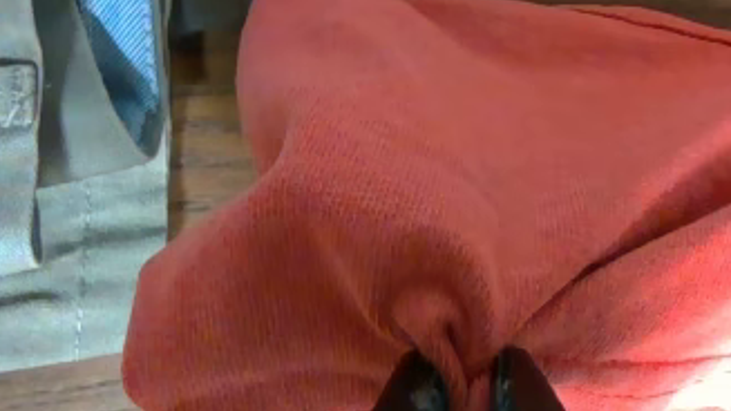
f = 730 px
[INFO] depth to the point at (591, 298) (inches): 6.4
[INFO] depth of the point at (41, 157) (inches): 5.9
[INFO] true distance the point at (14, 278) to the point at (591, 298) (inches): 5.0
[INFO] distance from camera to the point at (718, 30) (inches): 7.4
[INFO] depth reading for the point at (1, 27) (inches): 5.5
[INFO] camera depth of the point at (21, 398) (inches): 7.8
[INFO] camera proximity the point at (307, 354) vs the point at (14, 278): point at (307, 354)
[INFO] the point at (307, 354) to the point at (1, 27) dist (inches): 3.3
